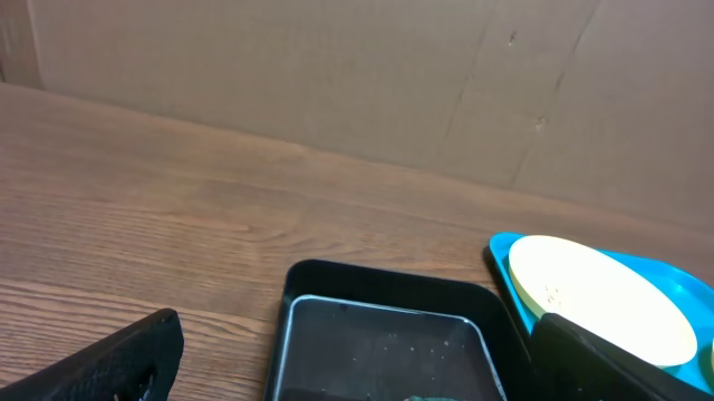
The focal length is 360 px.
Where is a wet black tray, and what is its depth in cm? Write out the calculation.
Pixel: (391, 335)
Edges: (278, 330), (515, 330)
Size in pixels = 515 − 278 = 237 px
Physical size ≈ 19.1 cm
Depth = focal length × physical size ÷ size in pixels = 360 × 19.1 ÷ 237 = 29.0 cm
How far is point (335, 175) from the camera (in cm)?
53.7
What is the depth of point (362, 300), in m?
0.320
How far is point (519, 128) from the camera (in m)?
0.597
